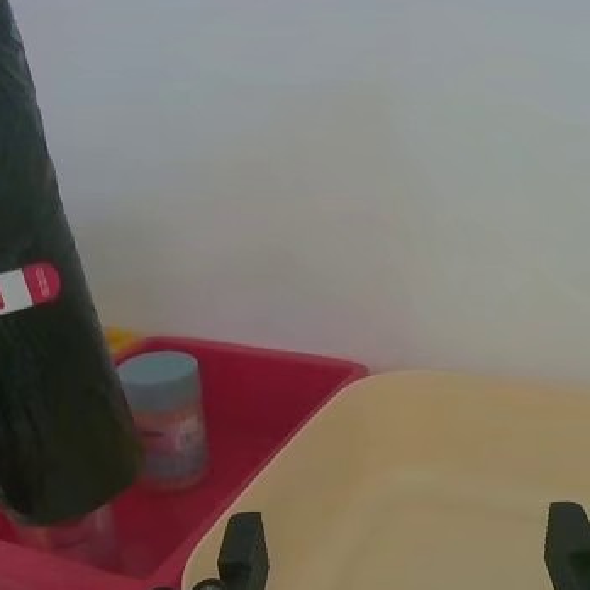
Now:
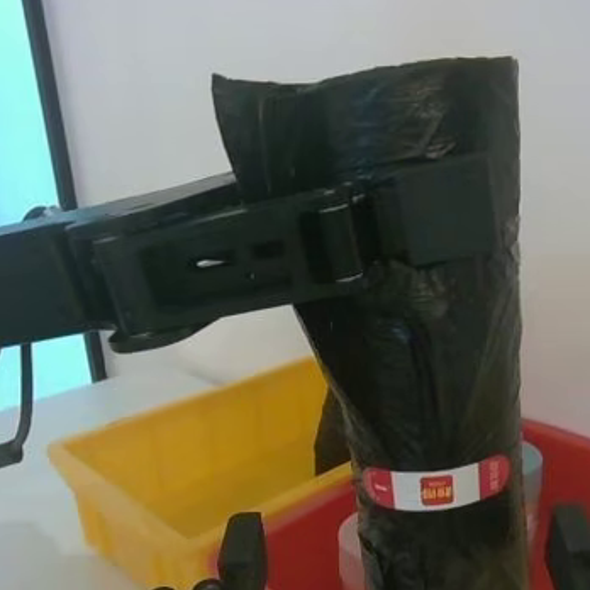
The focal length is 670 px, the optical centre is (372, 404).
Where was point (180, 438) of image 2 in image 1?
out of view
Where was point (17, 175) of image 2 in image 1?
out of view
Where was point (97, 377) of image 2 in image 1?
out of view
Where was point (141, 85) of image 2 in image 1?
out of view
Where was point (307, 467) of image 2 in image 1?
out of view
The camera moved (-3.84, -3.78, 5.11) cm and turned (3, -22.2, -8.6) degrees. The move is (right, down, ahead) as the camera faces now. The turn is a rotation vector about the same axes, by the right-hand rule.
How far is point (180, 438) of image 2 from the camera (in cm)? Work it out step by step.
In image 1: out of view, so can't triangulate
Depth by eye ≈ 50.4 cm
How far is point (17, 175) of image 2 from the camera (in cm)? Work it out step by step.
In image 1: out of view, so can't triangulate
Depth by eye ≈ 104.1 cm
